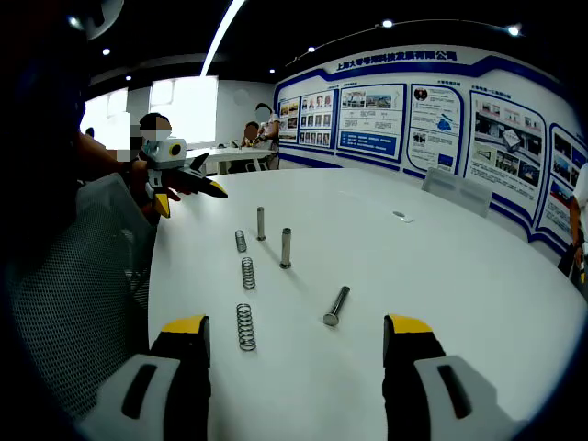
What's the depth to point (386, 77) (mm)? I'd estimate 1737 millimeters.
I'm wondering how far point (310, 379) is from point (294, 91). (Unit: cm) Straight line: 448.9 centimeters.
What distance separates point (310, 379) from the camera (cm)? 12.8 centimeters or so.
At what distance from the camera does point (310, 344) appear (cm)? About 16.4 centimeters from the camera.
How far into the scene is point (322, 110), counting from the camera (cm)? The camera is 294.3 centimeters from point (322, 110).
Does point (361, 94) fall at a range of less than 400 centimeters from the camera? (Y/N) Y
